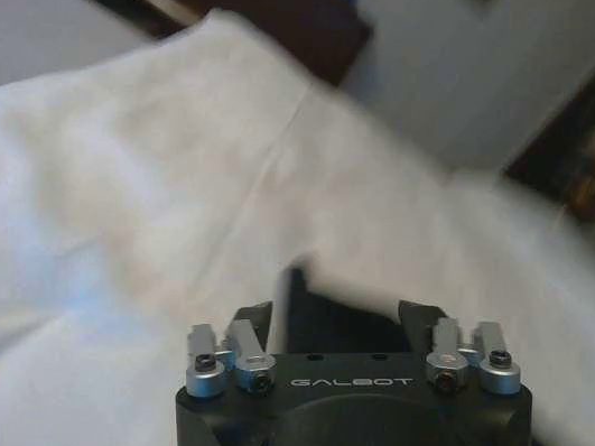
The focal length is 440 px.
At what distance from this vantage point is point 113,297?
0.322 m

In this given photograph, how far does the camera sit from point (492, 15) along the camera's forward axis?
119.68 inches

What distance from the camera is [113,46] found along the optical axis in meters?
1.198

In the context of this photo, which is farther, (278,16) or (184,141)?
(278,16)

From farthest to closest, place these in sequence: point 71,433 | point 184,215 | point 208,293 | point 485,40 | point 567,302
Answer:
1. point 485,40
2. point 567,302
3. point 184,215
4. point 208,293
5. point 71,433

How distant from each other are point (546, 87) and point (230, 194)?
348.6 centimetres

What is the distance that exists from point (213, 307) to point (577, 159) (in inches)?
134.06

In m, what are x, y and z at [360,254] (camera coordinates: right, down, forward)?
(0.089, 0.045, 0.621)

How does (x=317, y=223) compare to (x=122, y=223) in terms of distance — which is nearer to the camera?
(x=122, y=223)

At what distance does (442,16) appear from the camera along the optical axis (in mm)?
3071

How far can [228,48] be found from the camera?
112.5 centimetres

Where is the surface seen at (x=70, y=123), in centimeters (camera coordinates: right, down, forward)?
(-24.2, -10.6, 47.5)

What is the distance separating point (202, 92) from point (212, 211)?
1.273 ft

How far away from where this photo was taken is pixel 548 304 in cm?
98.2

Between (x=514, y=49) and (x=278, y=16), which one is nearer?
(x=278, y=16)

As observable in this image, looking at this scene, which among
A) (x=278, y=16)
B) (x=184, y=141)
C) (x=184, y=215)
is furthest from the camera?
(x=278, y=16)

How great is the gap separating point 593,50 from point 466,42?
0.928m

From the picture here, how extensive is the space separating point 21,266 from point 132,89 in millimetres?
391

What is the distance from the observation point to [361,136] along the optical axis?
117.8 centimetres

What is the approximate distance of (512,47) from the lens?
10.252ft

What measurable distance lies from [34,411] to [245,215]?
0.289 meters

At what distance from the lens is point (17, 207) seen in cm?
34.4

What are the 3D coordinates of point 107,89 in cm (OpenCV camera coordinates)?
(-25.1, -17.7, 58.7)
